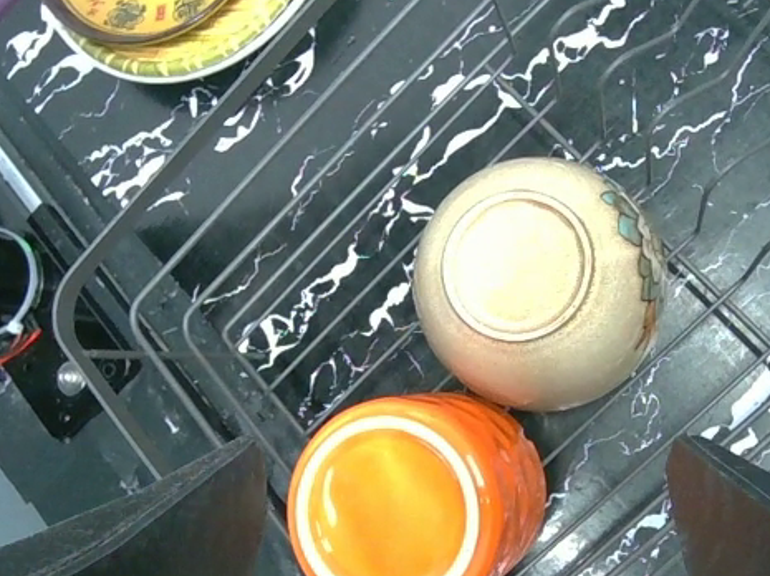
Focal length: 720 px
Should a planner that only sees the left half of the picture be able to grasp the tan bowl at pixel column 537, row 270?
No.

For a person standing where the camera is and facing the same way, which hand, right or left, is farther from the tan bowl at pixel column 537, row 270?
Left.

